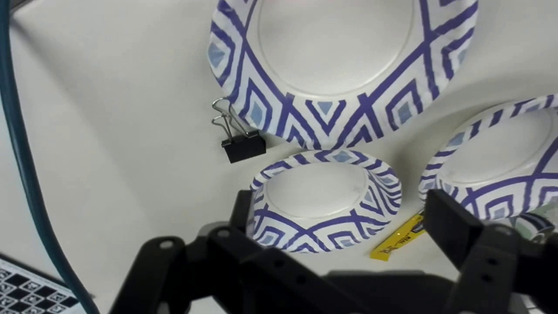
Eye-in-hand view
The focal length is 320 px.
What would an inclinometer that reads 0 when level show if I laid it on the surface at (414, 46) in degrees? 70 degrees.
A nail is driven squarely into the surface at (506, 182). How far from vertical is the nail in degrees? 66 degrees.
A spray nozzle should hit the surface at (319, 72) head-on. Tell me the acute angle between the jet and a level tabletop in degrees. 90 degrees.
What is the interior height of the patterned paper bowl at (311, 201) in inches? 1.4 inches.
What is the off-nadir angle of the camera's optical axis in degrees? 44 degrees.
